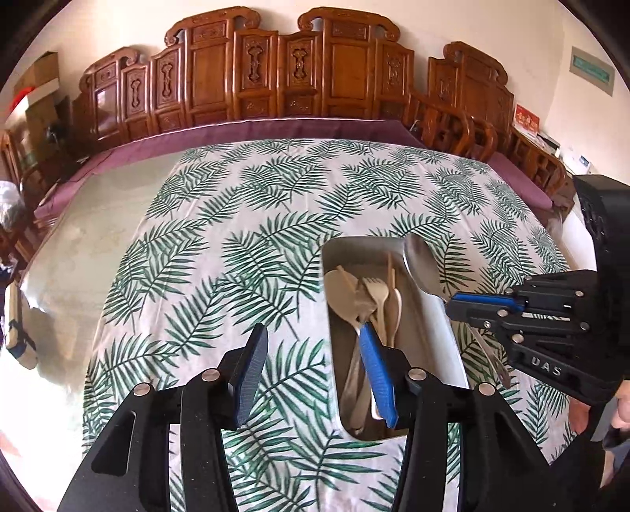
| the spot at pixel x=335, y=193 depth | 407 millimetres. |
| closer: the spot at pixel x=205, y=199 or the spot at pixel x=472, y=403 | The spot at pixel x=472, y=403. |
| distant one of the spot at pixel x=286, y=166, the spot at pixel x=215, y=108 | The spot at pixel x=215, y=108. |
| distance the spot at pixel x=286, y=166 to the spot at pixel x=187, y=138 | 743 millimetres. |
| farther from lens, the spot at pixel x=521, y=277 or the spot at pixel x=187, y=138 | The spot at pixel x=187, y=138. |
